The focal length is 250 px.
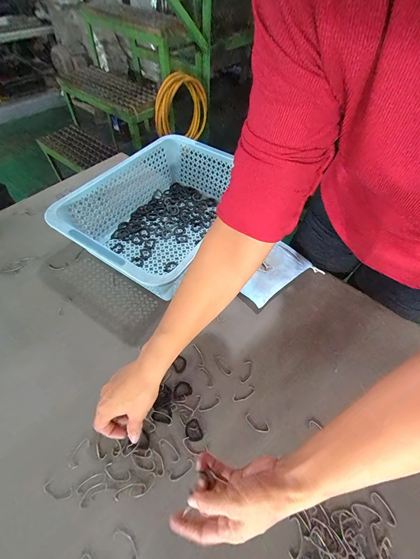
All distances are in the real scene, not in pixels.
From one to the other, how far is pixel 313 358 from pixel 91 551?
1.330 ft

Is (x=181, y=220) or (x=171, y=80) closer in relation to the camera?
(x=181, y=220)

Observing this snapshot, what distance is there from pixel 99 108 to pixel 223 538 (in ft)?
6.421

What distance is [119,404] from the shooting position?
303 mm

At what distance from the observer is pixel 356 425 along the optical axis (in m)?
0.245

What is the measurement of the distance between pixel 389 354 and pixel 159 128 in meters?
1.503

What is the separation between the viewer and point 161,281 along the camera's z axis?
15.11 inches

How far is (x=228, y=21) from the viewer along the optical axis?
1.393 meters

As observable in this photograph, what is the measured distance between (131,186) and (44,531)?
23.83 inches

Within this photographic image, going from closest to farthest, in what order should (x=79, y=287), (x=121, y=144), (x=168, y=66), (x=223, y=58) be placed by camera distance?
(x=79, y=287) < (x=168, y=66) < (x=223, y=58) < (x=121, y=144)

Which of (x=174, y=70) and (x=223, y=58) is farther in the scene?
(x=223, y=58)

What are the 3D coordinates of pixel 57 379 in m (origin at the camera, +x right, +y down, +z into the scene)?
(-0.251, 0.165, 0.412)

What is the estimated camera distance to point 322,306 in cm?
51.5

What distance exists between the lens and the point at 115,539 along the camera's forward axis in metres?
0.304

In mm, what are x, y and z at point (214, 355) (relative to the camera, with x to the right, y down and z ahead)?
(8, 132, 436)

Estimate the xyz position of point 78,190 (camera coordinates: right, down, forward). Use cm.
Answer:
(-26.4, -17.8, 50.4)

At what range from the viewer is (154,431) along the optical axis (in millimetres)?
368

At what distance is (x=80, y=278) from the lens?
524mm

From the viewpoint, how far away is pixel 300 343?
1.541 ft

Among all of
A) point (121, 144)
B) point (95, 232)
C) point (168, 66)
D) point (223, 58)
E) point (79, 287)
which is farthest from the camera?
point (121, 144)

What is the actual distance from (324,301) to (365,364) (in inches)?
5.39

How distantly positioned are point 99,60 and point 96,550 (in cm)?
267.4

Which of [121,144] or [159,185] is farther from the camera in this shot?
[121,144]
